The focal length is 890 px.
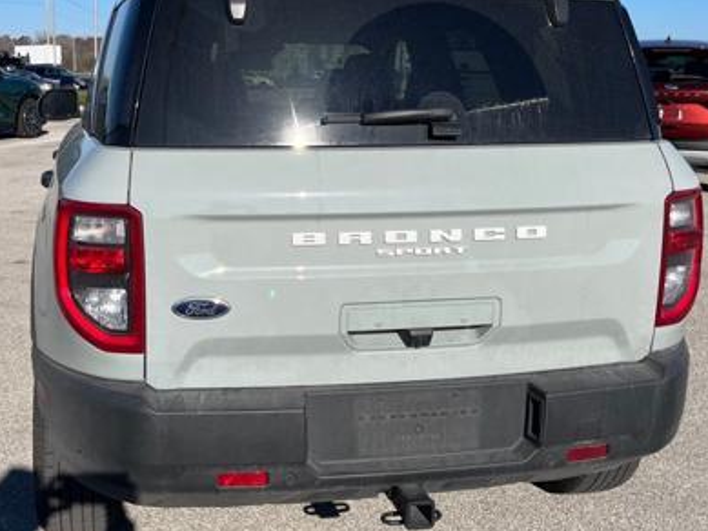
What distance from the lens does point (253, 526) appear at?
3.14 meters

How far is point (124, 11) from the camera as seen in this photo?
2.80m

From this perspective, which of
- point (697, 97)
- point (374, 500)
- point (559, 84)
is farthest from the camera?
point (697, 97)

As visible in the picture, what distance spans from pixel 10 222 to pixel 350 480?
6.98 meters

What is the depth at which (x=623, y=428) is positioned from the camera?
2.63 m

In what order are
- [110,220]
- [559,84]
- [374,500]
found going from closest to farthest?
[110,220]
[559,84]
[374,500]

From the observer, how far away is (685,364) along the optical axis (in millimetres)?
2795

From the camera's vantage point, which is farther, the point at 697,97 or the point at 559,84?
the point at 697,97

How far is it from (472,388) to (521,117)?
0.80 metres

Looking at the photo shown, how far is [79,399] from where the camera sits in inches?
94.0

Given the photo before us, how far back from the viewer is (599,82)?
2734 millimetres

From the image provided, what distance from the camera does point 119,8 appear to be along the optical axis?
122 inches

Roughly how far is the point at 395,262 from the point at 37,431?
1.40m

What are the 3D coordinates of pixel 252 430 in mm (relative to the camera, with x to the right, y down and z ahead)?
(-268, 430, 2334)

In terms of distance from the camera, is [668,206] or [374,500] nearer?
[668,206]

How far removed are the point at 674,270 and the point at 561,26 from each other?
81 cm

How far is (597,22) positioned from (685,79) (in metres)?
8.58

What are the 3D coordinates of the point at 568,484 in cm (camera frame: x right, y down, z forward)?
(79, 81, 339)

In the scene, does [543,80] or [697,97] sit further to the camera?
[697,97]

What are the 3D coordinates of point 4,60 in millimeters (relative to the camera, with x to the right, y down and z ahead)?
(-14510, -8504, 35733)

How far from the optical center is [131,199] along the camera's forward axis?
7.36 feet

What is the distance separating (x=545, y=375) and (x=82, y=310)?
4.27 ft

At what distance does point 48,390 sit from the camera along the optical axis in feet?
8.33
